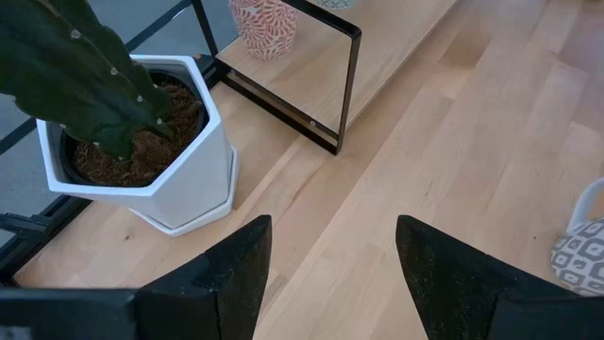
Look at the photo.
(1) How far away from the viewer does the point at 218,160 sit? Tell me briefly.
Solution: The distance from the camera to the point at 218,160 is 0.268 m.
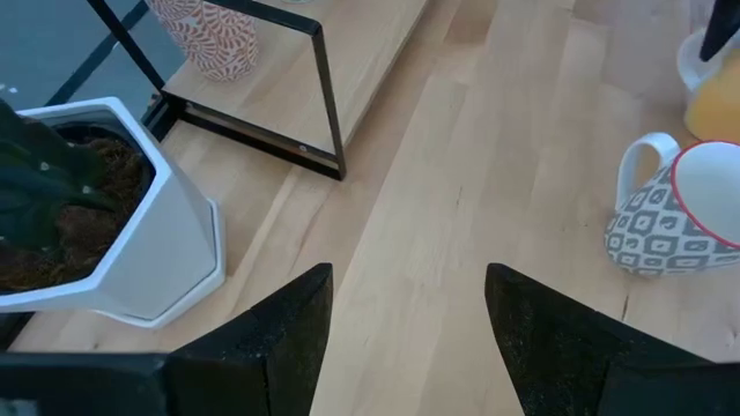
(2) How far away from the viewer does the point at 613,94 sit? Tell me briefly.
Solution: The distance from the camera to the point at 613,94 is 0.423 m.
